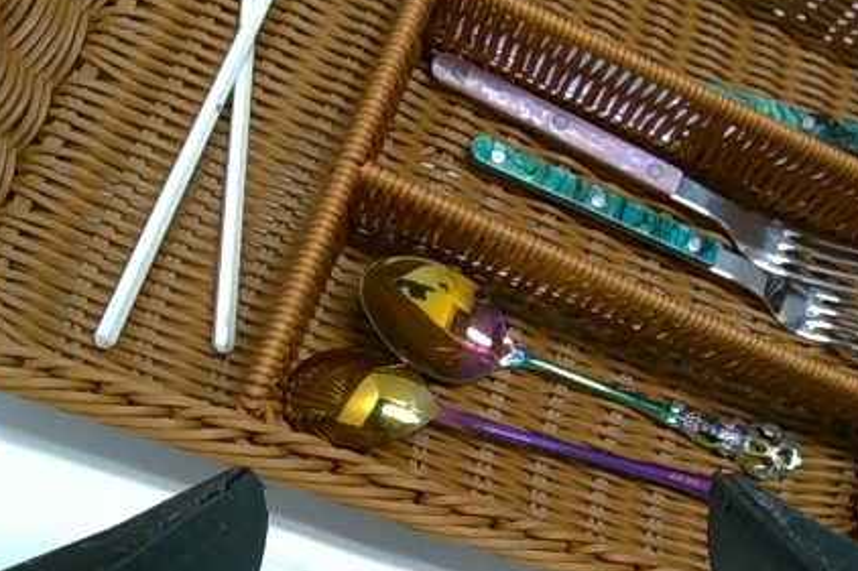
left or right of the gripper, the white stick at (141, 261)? left
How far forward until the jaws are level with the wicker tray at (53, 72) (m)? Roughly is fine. 0.19 m
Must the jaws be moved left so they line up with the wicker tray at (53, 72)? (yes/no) yes
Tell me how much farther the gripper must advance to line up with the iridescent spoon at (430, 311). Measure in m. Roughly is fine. 0.12 m
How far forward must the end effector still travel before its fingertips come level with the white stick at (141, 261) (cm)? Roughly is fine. 14 cm
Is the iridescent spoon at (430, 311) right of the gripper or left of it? left
